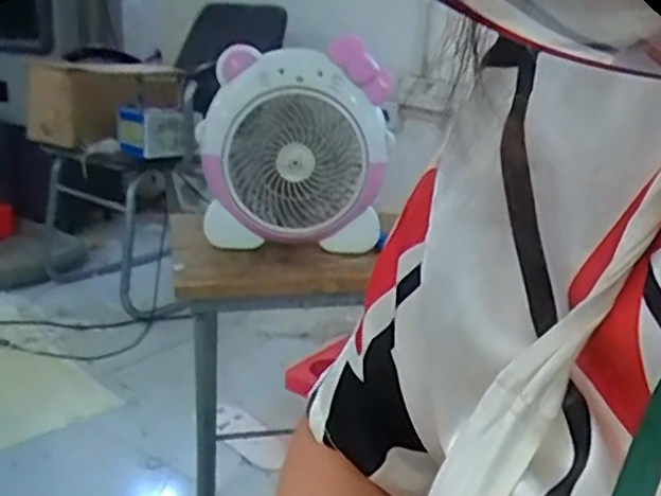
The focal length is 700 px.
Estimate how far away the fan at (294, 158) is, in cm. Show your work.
Endpoints: (347, 35), (347, 254)
True span ≈ 29.7 cm
Span in the image = 254 - 35 = 219 px
Distance = focal length × true span / span in the image = 700 × 29.7 / 219 = 94.9 cm
